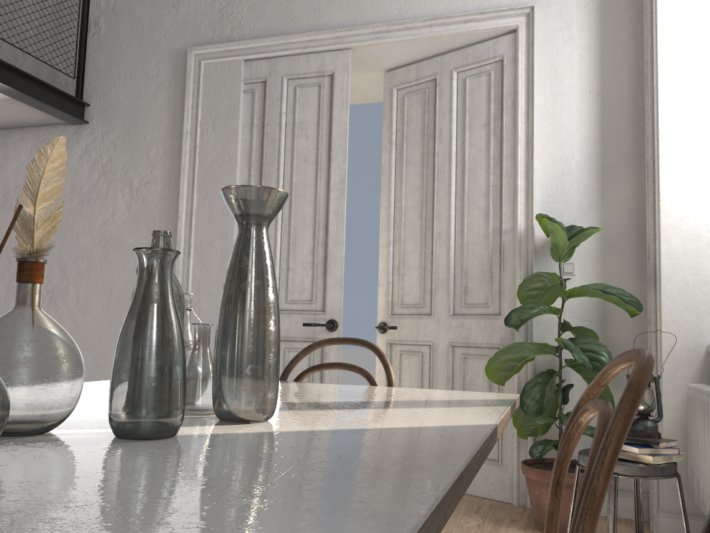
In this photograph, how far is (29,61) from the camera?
5056 mm

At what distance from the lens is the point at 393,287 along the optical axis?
435 cm

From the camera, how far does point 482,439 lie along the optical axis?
927 millimetres

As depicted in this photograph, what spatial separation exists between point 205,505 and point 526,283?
3.21 metres

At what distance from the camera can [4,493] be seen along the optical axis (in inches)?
21.5

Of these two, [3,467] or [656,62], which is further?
[656,62]

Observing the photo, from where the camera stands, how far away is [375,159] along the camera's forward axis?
146 ft

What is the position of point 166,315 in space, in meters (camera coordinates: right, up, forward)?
(-0.25, -0.07, 0.86)

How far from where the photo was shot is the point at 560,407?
3.23 m

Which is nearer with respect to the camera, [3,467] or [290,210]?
[3,467]

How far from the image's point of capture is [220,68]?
14.8 ft

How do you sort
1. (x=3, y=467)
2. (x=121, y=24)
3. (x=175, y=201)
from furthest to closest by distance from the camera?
(x=121, y=24) → (x=175, y=201) → (x=3, y=467)

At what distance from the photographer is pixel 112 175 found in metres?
4.69

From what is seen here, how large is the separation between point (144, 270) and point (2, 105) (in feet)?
14.4

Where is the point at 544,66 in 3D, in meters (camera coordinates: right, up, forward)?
(1.13, 1.19, 3.83)

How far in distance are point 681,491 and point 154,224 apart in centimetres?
363

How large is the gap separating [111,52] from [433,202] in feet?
8.85

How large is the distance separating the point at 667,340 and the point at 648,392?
0.98m

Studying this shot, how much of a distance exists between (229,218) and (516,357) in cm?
212

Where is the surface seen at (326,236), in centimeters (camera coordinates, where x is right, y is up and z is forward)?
(-19, 19, 417)

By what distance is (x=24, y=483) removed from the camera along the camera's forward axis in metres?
0.58

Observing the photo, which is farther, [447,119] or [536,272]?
[447,119]

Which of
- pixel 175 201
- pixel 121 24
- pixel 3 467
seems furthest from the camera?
pixel 121 24
